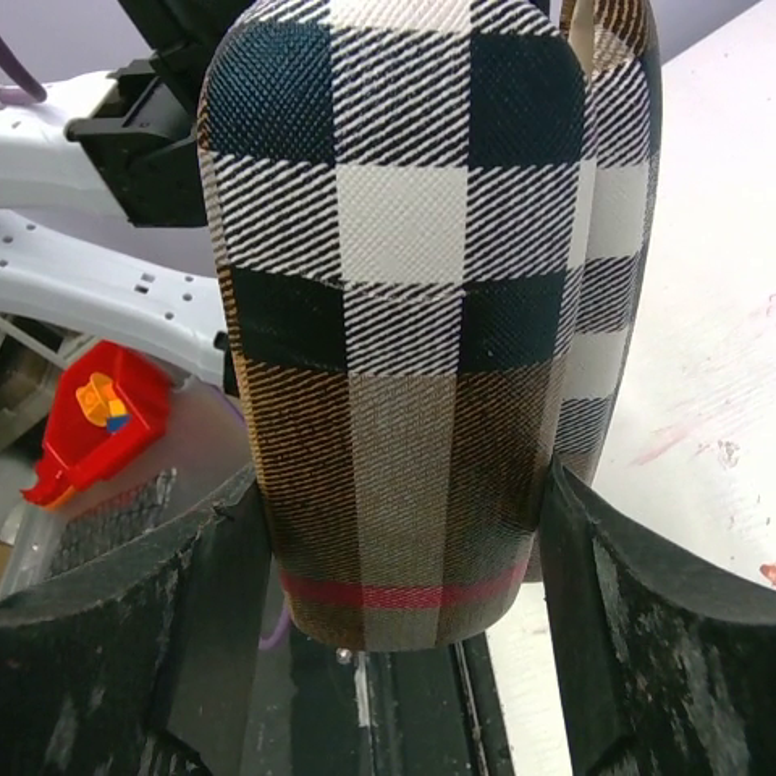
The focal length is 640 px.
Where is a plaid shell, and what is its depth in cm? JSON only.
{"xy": [400, 149], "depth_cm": 8.4}
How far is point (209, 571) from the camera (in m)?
0.099
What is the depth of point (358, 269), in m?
0.091
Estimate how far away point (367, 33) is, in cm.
7.9
